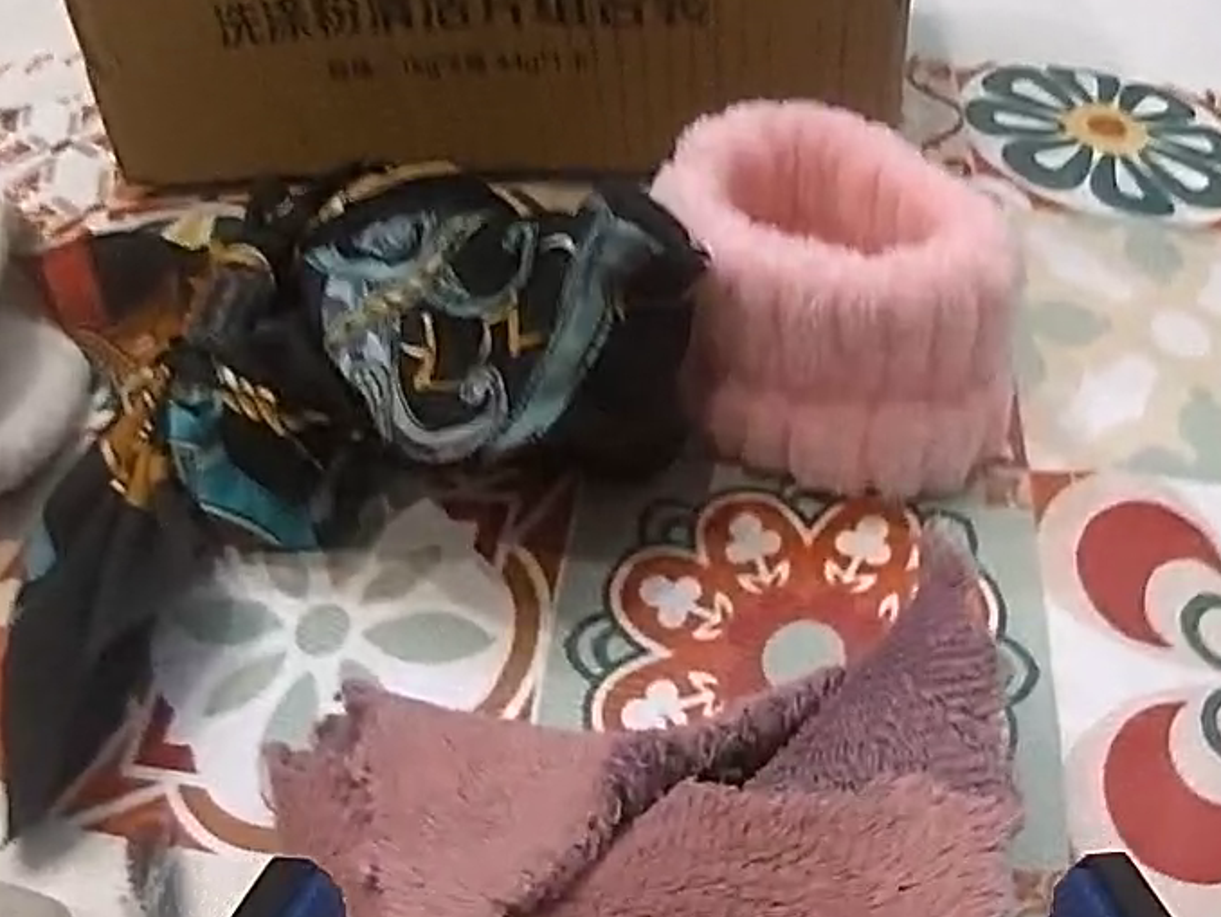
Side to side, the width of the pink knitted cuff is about 2.2 inches.
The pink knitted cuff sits 7.2 inches from the camera.
